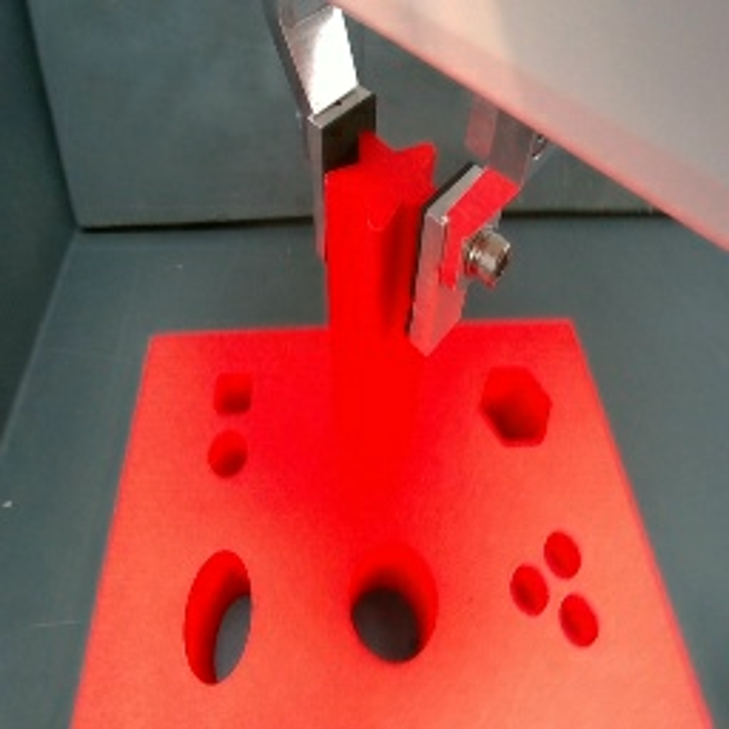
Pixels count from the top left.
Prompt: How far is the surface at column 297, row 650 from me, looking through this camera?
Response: 16.7 centimeters

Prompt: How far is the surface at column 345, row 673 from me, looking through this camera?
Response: 16.4 centimeters

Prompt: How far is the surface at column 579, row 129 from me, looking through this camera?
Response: 6.8 centimeters

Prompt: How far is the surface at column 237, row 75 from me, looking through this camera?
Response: 32.0 centimeters

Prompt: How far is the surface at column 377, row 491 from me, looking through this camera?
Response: 19.7 centimeters

